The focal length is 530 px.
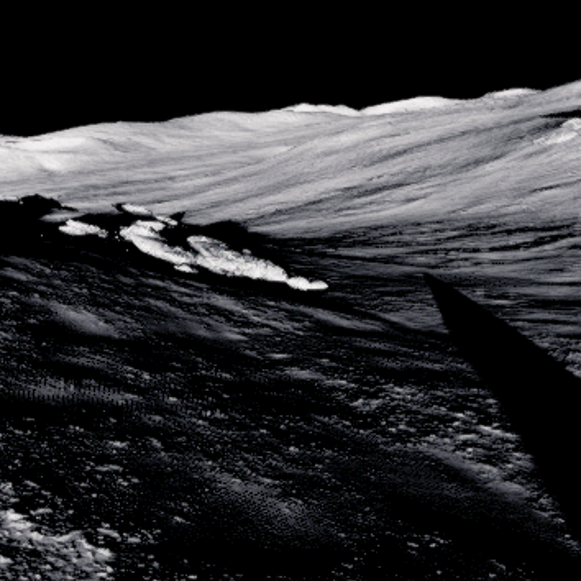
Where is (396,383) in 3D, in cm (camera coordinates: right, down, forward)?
(120, 109, 624)

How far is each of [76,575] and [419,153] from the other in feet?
180

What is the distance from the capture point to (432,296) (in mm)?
12039

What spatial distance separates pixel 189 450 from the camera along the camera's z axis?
384 centimetres

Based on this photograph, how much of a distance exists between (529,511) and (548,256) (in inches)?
578

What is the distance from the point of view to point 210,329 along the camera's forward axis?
754cm

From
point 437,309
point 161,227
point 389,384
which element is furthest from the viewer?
point 161,227

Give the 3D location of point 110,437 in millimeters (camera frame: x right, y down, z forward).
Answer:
(-1356, 1106, 3777)

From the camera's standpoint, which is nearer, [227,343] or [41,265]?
[227,343]

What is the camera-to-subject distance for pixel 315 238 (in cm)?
2791

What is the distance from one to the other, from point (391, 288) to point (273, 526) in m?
10.1

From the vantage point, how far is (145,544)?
2694 millimetres

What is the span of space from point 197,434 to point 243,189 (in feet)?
207

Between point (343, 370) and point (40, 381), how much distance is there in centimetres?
352

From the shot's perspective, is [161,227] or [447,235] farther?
[447,235]

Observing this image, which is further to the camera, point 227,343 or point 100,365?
point 227,343

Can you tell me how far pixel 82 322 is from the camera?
6.46m

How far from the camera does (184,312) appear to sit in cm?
799

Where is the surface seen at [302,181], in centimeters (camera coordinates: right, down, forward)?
(105, -1175, 5806)

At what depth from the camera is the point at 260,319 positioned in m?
8.42

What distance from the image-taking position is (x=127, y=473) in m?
3.34

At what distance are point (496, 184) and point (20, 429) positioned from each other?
108 ft

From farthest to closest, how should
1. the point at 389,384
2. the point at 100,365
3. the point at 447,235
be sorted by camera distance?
the point at 447,235
the point at 389,384
the point at 100,365
